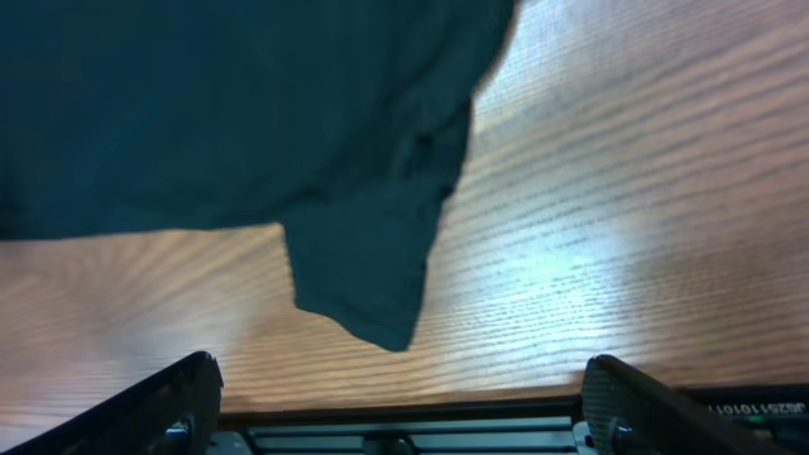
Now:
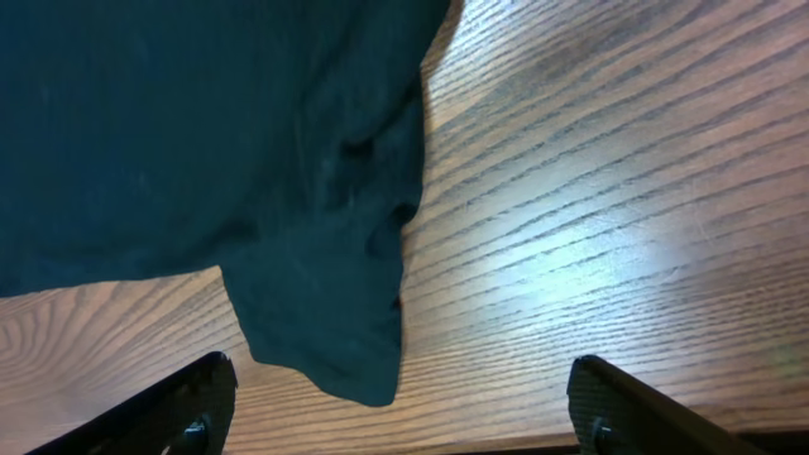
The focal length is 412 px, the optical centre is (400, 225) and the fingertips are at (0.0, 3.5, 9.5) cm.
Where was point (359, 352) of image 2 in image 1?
[389, 304]
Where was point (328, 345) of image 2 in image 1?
[363, 297]
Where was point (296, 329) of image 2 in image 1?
[339, 282]
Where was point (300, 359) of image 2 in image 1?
[336, 308]
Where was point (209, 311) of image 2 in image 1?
[261, 265]
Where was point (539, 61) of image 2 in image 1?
[555, 97]
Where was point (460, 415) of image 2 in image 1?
[460, 367]
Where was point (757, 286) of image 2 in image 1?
[691, 271]
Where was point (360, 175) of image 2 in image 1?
[423, 159]
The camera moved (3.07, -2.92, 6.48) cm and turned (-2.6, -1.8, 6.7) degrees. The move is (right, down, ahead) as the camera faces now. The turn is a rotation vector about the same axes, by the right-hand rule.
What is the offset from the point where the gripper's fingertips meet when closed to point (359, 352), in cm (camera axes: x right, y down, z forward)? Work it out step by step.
Same point in image 1: (389, 304)
Lens distortion: small
Corrected for the turn = (389, 304) rotated by (2.6, 1.8, -6.7) degrees = (410, 285)
Disparity in y = 285 - 352 = -67 px
Pixels from centre = 285 - 225 = 60 px
Depth = (focal length * move down - pixels from centre * move ahead) / disparity = (412 * (-2.92) - 60 * 6.48) / (-67) = (-1203.04 - 388.8) / (-67) = -1591.84 / (-67) = 23.8 cm
Right of the camera = (x - centre x) * depth / focal length = (359 - 400) * 23.8 / 412 = -2.4 cm
Down from the camera = (y - centre y) * depth / focal length = (352 - 225) * 23.8 / 412 = 7.3 cm
Offset = (right, down, depth) - fingertips = (-2.4, 7.3, 23.8) - (0.0, 3.5, 9.5) = (-2.4, 3.8, 14.3) cm
Would the fingertips close on that exact spot? no
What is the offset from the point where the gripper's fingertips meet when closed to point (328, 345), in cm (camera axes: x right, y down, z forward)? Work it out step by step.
Same point in image 1: (363, 297)
Lens distortion: small
Corrected for the turn = (363, 297) rotated by (2.6, 1.8, -6.7) degrees = (384, 281)
Disparity in y = 281 - 345 = -64 px
Pixels from centre = 281 - 225 = 56 px
Depth = (focal length * move down - pixels from centre * move ahead) / disparity = (412 * (-2.92) - 56 * 6.48) / (-64) = (-1203.04 - 362.88) / (-64) = -1565.92 / (-64) = 24.5 cm
Right of the camera = (x - centre x) * depth / focal length = (328 - 400) * 24.5 / 412 = -4.3 cm
Down from the camera = (y - centre y) * depth / focal length = (345 - 225) * 24.5 / 412 = 7.1 cm
Offset = (right, down, depth) - fingertips = (-4.3, 7.1, 24.5) - (0.0, 3.5, 9.5) = (-4.3, 3.6, 15.0) cm
Would the fingertips close on that exact spot? no
